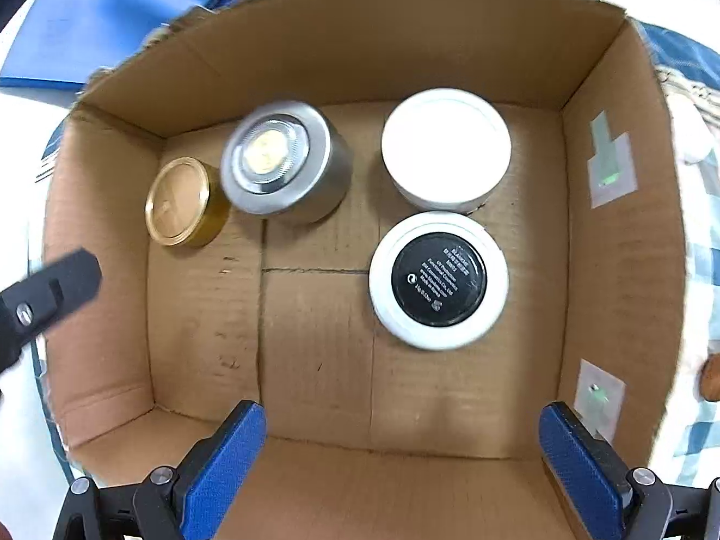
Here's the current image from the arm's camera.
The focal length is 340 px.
[INFO] the black label @ <438, 274>_width (cm): 5
[INFO] camera depth of the white-lidded round container @ <447, 146> (cm): 15
